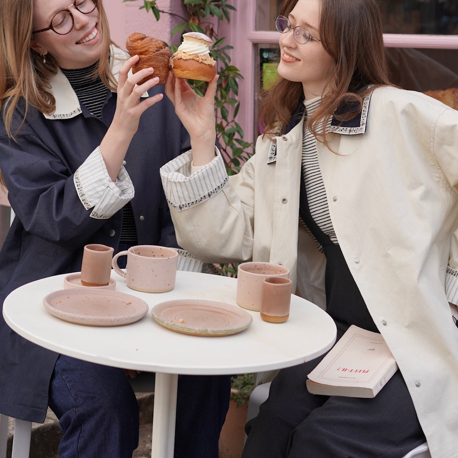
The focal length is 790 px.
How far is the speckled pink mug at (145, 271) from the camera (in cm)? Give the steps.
Edge pixels: (112, 267), (177, 267)
Physical size ≈ 16.2 cm
Size in the image = 177 - 112 = 65 px
Depth = focal length * physical size / size in the image = 790 * 16.2 / 65 = 196.9 cm
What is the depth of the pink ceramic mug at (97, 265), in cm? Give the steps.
Edge pixels: (97, 244), (97, 286)
Physical size ≈ 10.3 cm
Size in the image = 286 - 244 = 42 px
Depth = focal length * physical size / size in the image = 790 * 10.3 / 42 = 193.7 cm
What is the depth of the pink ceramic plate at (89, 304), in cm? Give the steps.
Edge pixels: (44, 306), (148, 306)
Physical size ≈ 23.5 cm
Size in the image = 148 - 44 = 104 px
Depth = focal length * physical size / size in the image = 790 * 23.5 / 104 = 178.5 cm
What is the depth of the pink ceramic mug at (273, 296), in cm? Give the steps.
Edge pixels: (277, 275), (274, 323)
Physical size ≈ 10.8 cm
Size in the image = sqrt((277 - 274)^2 + (323 - 275)^2) = 48 px
Depth = focal length * physical size / size in the image = 790 * 10.8 / 48 = 177.8 cm
